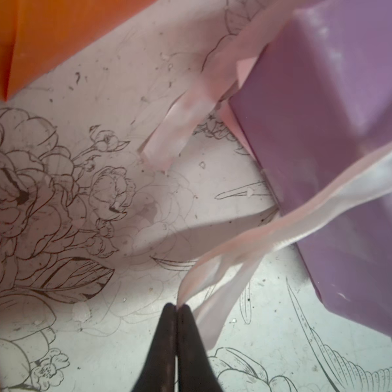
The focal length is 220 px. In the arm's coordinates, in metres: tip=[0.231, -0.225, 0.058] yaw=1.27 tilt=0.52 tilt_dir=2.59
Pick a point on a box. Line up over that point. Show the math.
Box: at (384, 101)
Spot straight below the gripper: (168, 277)
Offset right in the image ≈ 0.066 m
Offset up in the image ≈ 0.078 m
Image right, in the arm's axes = (cos(yaw), sin(yaw)) = (cos(1.27), sin(1.27)) = (0.296, 0.955)
Image up, in the arm's axes = (-sin(yaw), cos(yaw)) = (-0.955, 0.296)
Move = offset right × image right + offset up × image up = 0.066 × (0.296, 0.955) + 0.078 × (-0.955, 0.296) = (-0.055, 0.086) m
New position = tip + move = (0.231, -0.225) + (-0.055, 0.086) = (0.176, -0.139) m
Distance to move = √((-0.055)² + 0.086²) = 0.102 m
Lined up already (within 0.02 m)? 0.102 ≥ 0.02, so no
